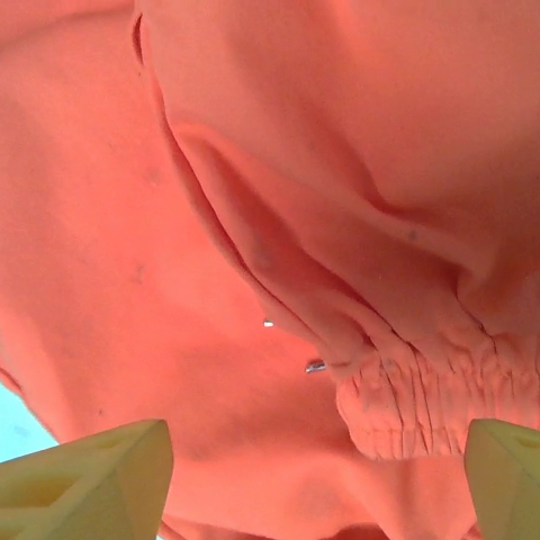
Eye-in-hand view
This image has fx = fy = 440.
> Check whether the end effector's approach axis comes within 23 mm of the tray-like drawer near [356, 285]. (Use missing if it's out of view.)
missing
